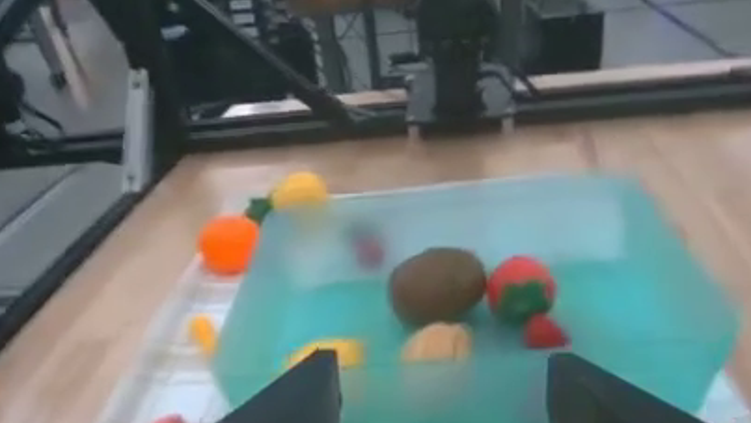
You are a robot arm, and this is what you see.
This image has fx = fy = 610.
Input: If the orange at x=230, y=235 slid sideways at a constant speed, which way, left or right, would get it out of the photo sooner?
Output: Left
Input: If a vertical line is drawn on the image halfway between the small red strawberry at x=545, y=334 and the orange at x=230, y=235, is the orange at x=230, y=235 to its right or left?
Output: Left
